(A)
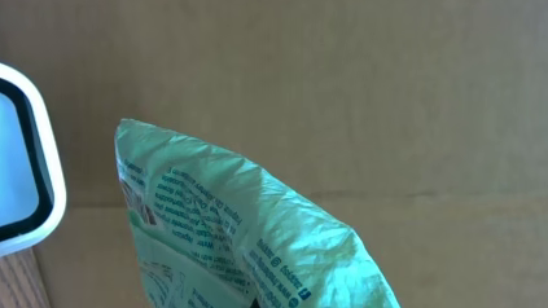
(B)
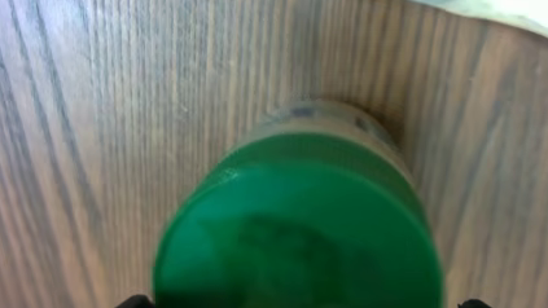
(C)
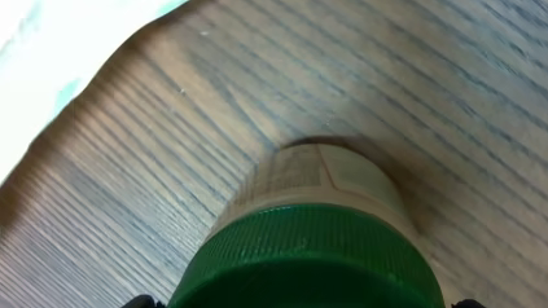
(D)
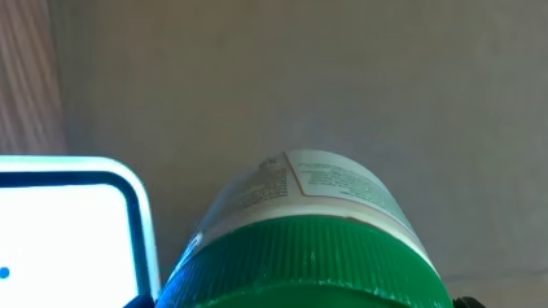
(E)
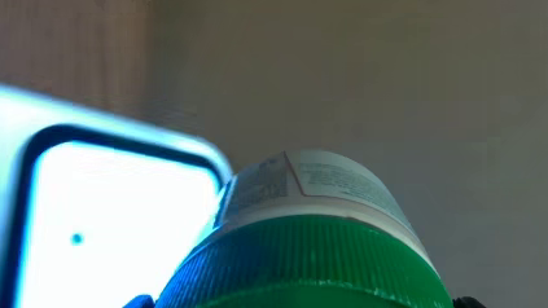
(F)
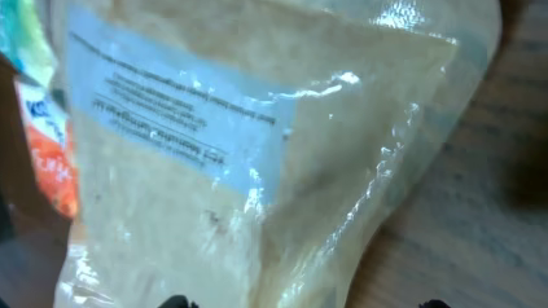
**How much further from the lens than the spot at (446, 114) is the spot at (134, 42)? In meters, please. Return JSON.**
{"estimate_m": 0.025}

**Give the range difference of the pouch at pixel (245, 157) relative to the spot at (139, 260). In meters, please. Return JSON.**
{"estimate_m": -0.058}

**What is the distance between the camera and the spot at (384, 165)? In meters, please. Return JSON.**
{"estimate_m": 0.098}

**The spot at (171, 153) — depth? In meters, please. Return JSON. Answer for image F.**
{"estimate_m": 0.122}

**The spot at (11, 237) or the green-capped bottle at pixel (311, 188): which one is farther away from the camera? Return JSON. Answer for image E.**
{"estimate": "spot at (11, 237)"}

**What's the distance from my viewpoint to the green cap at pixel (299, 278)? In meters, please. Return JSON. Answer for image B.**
{"estimate_m": 0.082}

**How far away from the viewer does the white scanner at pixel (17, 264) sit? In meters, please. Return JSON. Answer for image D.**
{"estimate_m": 0.166}

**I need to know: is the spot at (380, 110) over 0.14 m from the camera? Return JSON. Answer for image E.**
{"estimate": true}

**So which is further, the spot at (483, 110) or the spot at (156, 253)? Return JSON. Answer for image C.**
{"estimate": "spot at (156, 253)"}

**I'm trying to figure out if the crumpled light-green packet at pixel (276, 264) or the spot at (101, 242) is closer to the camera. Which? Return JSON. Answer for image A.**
{"estimate": "crumpled light-green packet at pixel (276, 264)"}

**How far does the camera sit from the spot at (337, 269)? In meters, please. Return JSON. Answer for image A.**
{"estimate_m": 0.076}

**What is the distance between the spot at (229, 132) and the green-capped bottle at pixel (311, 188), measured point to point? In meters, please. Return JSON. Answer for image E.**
{"estimate_m": 0.177}

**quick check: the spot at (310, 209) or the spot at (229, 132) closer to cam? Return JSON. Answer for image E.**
{"estimate": "spot at (310, 209)"}

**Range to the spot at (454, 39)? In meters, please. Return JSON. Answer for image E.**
{"estimate_m": 0.223}

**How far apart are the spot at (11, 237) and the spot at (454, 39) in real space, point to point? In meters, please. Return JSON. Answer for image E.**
{"estimate_m": 0.217}

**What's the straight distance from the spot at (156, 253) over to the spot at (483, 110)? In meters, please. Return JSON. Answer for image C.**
{"estimate_m": 0.148}

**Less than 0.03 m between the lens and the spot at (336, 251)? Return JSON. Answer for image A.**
{"estimate": false}

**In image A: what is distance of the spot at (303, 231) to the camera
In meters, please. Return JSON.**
{"estimate_m": 0.082}

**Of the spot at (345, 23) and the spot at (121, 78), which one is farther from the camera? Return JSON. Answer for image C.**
{"estimate": "spot at (121, 78)"}

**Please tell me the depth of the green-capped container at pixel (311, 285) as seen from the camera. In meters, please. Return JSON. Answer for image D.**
{"estimate_m": 0.067}

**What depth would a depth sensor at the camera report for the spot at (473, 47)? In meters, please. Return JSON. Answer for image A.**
{"estimate_m": 0.177}

